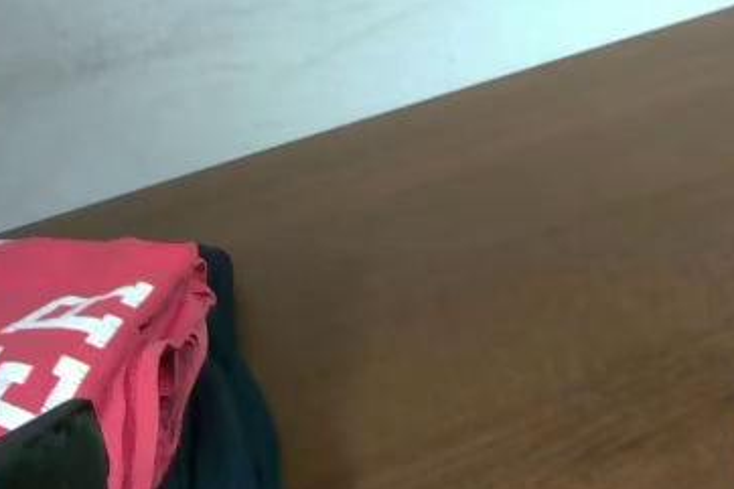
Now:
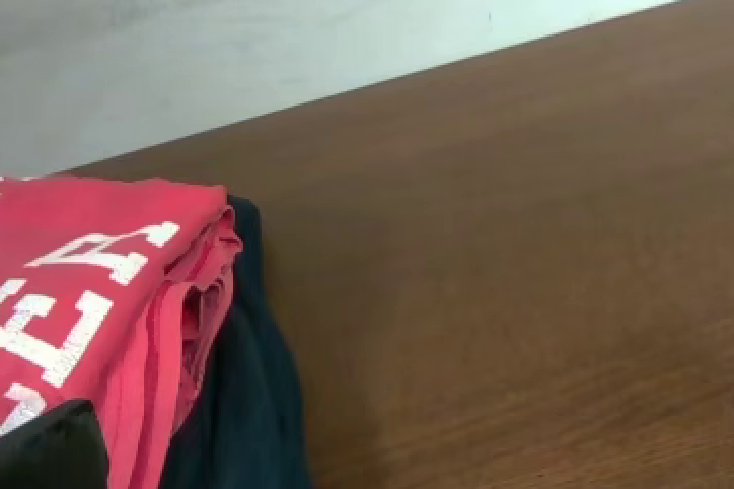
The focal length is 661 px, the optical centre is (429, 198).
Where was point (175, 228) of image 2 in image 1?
[149, 288]
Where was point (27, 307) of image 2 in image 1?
[4, 375]
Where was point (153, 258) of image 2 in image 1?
[128, 319]
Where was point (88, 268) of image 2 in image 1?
[64, 333]
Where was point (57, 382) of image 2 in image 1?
hidden
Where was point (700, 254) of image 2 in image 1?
[657, 287]
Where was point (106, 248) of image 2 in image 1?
[81, 311]
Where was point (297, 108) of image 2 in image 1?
[267, 152]
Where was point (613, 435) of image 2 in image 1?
[579, 469]
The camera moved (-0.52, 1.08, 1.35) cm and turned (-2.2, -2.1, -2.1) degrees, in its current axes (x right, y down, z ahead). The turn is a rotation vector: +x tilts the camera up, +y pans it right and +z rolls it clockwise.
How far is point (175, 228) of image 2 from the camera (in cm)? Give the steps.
In image 1: (149, 288)
Lens distortion: small
Corrected for the turn = (149, 288) rotated by (2.2, 2.1, 2.1) degrees = (176, 251)
Shift in y = 251 − 228 = 23 px
Pixels from centre = 251 − 198 = 53 px
Depth = (focal length × move down − pixels from centre × move ahead) / shift = (661 × 1.08 − 53 × 1.35) / 23 = (713.88 − 71.55) / 23 = 642.33 / 23 = 27.9 cm
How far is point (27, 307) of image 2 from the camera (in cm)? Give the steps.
In image 1: (4, 375)
Lens distortion: small
Corrected for the turn = (4, 375) rotated by (2.2, 2.1, 2.1) degrees = (36, 330)
Shift in y = 330 − 307 = 23 px
Pixels from centre = 330 − 198 = 132 px
Depth = (focal length × move down − pixels from centre × move ahead) / shift = (661 × 1.08 − 132 × 1.35) / 23 = (713.88 − 178.2) / 23 = 535.68 / 23 = 23.3 cm
